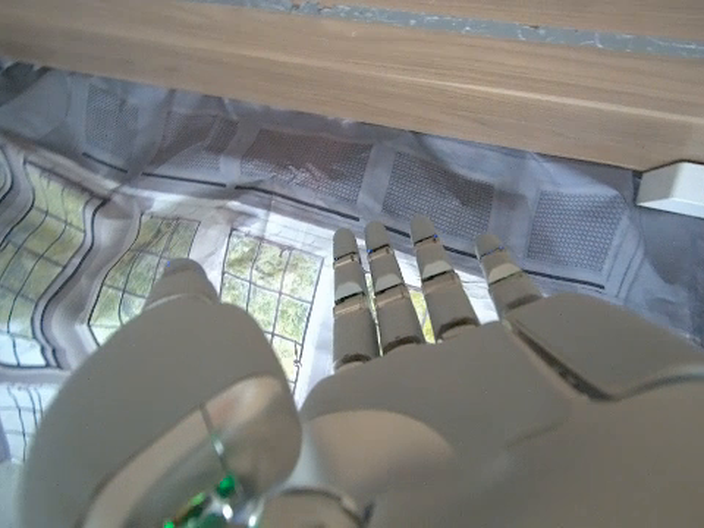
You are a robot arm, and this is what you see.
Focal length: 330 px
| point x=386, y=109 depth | 0.468 m. |
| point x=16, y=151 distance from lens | 0.647 m. |
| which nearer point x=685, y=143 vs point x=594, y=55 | Point x=594, y=55. |
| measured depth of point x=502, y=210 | 0.515 m. |
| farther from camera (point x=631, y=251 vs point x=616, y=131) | Point x=631, y=251. |
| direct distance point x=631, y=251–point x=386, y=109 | 0.390 m. |
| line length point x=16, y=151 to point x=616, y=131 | 0.992 m. |
